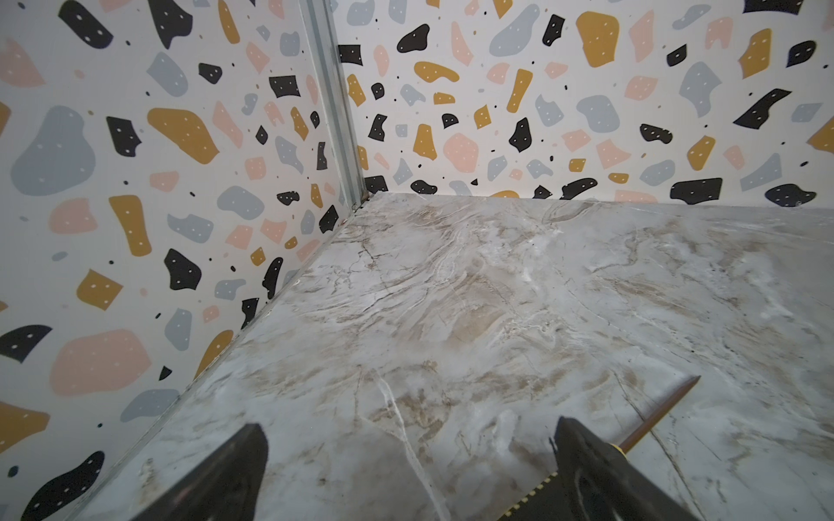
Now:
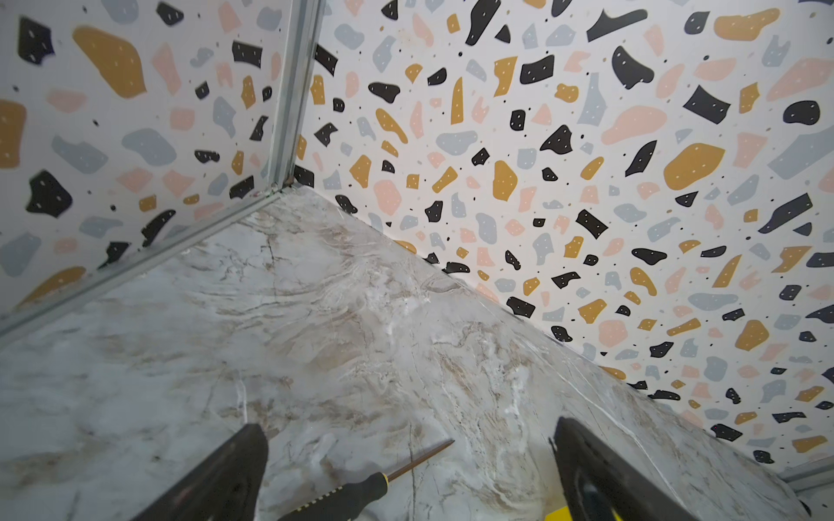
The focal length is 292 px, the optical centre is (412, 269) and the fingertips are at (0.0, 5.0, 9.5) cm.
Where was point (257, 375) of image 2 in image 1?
[396, 368]
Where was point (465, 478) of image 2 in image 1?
[756, 426]
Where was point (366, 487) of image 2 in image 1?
[592, 468]
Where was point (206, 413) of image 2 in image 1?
[357, 421]
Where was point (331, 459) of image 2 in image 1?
[522, 443]
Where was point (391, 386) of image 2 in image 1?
[561, 335]
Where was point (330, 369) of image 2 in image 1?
[474, 339]
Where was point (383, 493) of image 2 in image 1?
[625, 471]
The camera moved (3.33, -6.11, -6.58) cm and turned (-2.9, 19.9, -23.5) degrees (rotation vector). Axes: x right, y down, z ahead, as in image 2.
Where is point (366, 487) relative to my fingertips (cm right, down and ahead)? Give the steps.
In image 1: (592, 468)
Lens distortion: small, but non-square pixels can throw off triangulation
Estimated depth ≈ 25.1 cm
Right of the camera ≈ -3.9 cm
Down from the camera ≈ 17.5 cm
From the fingertips = (right, down, depth) − fingertips = (-3.9, 17.5, 25.1) − (0.0, 5.0, 9.5) = (-3.9, 12.5, 15.6) cm
Between the fingers? no
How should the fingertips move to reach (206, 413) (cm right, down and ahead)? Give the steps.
In image 1: (357, 421)
Lens distortion: small
Without the rotation = (357, 421) rotated by (2.9, -19.9, 23.5) degrees = (179, 366)
Disparity in y = 366 − 413 = -47 px
Pixels from centre = 366 − 269 = 97 px
Depth = (focal length × move down − pixels from centre × move ahead) ÷ disparity = (292 × (-6.11) − 97 × (-6.58)) ÷ (-47) = (-1784.12 − (-638.26)) ÷ (-47) = -1145.86 ÷ (-47) = 24.4 cm
Right of the camera ≈ -17.3 cm
Down from the camera ≈ 11.1 cm
From the fingertips = (right, down, depth) − fingertips = (-17.3, 11.1, 24.4) − (0.0, 5.0, 9.5) = (-17.3, 6.1, 14.9) cm
Between the fingers? no
